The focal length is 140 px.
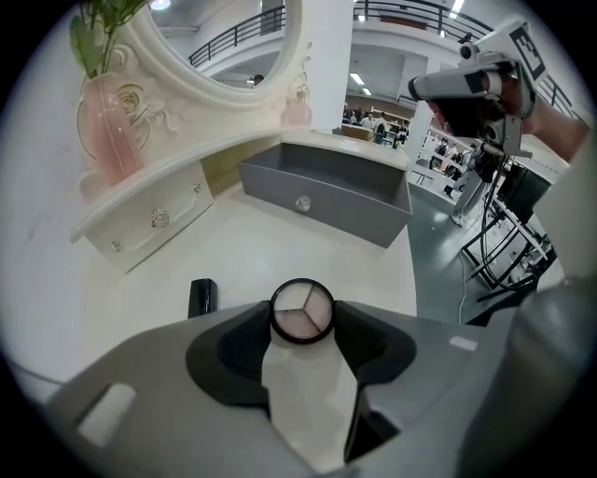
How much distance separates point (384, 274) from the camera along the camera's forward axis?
0.463 feet

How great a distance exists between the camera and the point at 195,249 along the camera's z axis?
0.148m

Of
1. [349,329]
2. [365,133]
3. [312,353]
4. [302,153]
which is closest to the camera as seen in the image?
[349,329]

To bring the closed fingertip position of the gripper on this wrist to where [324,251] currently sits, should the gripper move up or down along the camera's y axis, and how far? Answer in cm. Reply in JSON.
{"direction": "up", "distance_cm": 3.6}

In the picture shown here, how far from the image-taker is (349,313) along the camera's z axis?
73mm

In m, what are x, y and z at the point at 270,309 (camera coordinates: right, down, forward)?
(-0.022, 0.052, 0.093)

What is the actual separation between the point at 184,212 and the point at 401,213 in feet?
0.866

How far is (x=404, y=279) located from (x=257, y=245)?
6.83 inches

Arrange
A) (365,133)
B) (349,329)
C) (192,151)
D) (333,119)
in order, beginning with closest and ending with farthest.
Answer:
(349,329), (192,151), (333,119), (365,133)

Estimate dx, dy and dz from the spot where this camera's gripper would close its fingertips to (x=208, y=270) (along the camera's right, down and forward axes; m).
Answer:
(-0.105, -0.017, 0.023)

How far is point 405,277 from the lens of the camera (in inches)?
5.42

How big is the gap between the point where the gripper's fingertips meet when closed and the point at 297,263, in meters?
0.045

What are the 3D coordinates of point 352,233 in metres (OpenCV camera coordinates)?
(0.067, -0.003, 0.177)

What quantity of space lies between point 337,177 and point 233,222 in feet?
0.670

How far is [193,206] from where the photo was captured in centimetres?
17.2

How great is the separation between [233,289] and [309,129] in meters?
0.422

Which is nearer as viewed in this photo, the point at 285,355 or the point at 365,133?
the point at 285,355

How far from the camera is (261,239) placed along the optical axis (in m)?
0.165

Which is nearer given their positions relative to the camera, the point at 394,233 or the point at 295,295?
the point at 295,295

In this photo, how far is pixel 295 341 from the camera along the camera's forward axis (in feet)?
0.275

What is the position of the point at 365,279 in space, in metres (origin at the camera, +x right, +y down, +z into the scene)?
(0.067, 0.045, 0.136)

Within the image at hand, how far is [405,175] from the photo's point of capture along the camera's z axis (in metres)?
0.187

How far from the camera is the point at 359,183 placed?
0.246 meters

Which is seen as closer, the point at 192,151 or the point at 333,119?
the point at 192,151

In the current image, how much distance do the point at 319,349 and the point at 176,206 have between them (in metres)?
0.222

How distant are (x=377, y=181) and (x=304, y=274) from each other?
212 millimetres

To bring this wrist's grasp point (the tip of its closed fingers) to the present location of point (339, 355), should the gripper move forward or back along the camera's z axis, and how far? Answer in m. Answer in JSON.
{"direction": "back", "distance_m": 0.020}
